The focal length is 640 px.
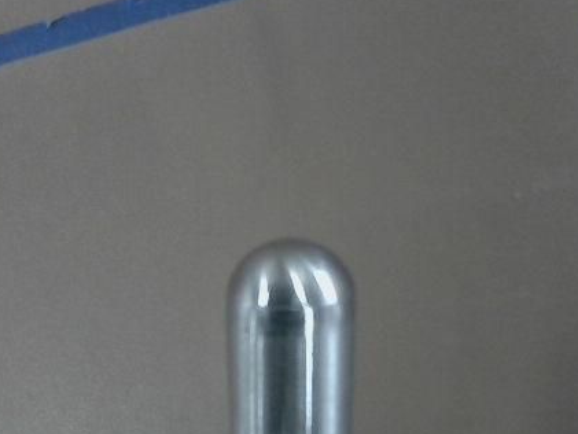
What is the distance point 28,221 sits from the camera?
0.226 meters

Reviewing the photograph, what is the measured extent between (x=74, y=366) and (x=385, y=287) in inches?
4.71

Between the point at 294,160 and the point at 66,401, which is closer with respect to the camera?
the point at 294,160

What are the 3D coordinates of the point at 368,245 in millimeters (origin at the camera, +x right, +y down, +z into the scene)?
(26, 9, 210)

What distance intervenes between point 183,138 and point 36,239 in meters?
0.068

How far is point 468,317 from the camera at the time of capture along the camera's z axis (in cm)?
21.0

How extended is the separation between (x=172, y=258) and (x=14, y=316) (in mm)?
68

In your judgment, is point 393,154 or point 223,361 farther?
point 223,361

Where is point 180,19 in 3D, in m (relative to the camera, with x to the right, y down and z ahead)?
(-0.035, -0.062, 0.205)

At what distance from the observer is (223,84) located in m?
0.207

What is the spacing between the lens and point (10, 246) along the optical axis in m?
0.228

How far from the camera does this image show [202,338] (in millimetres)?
225

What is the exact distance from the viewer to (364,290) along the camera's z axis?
0.696 feet

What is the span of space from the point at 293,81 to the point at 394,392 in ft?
0.356

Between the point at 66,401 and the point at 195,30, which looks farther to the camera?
the point at 66,401

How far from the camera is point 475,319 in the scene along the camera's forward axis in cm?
20.9

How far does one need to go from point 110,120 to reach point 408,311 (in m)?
0.118

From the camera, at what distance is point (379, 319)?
0.699ft

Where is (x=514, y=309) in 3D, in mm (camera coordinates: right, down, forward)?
(72, 30, 208)

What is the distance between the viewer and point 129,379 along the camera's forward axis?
23.3 centimetres
